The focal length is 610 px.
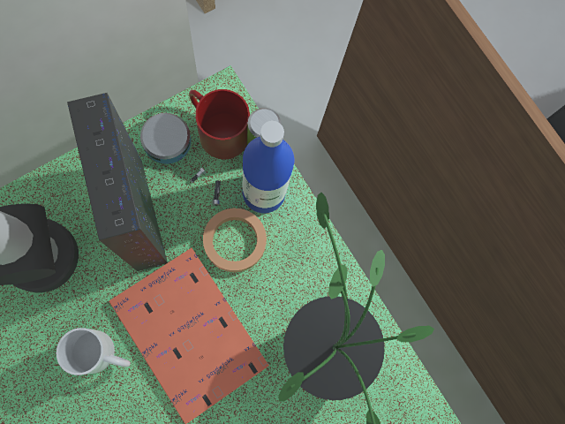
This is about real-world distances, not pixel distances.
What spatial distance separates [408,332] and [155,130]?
574mm

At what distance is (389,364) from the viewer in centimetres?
102.5

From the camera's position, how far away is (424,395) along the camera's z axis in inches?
40.04

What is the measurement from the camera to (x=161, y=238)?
103.6cm

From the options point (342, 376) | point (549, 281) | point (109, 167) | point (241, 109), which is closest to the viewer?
point (109, 167)

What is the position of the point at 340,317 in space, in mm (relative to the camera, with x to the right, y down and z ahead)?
(86, 156, 904)

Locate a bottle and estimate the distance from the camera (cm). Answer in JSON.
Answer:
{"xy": [267, 169], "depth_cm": 86.2}

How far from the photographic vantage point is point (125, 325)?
997 mm

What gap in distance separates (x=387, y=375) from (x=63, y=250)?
0.57 meters

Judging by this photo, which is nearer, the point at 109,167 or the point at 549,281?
the point at 109,167

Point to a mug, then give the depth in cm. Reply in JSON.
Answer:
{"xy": [222, 122], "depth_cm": 109.9}

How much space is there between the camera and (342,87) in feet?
5.18

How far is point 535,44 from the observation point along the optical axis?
2126 mm

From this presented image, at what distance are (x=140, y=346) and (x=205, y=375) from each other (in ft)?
0.38

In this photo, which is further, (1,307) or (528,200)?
(528,200)

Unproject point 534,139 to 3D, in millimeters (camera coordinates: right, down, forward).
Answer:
(400, -116, 971)

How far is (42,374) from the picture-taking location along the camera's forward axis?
98.5 cm

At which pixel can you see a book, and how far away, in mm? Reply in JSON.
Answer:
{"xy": [188, 335], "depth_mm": 1000}

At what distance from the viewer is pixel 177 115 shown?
110.1 cm

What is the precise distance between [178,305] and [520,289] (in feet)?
2.38
